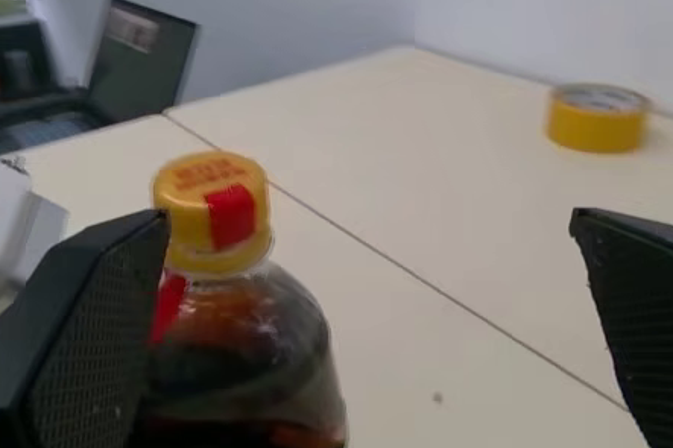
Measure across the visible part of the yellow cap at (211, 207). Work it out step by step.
Real size ≈ 3.0 cm
Endpoints: (206, 152), (217, 273)
Size in pixels = √((217 − 206)² + (273 − 152)²) = 121 px
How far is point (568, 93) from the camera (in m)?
0.554
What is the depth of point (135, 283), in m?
0.086
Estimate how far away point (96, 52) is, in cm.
91.4
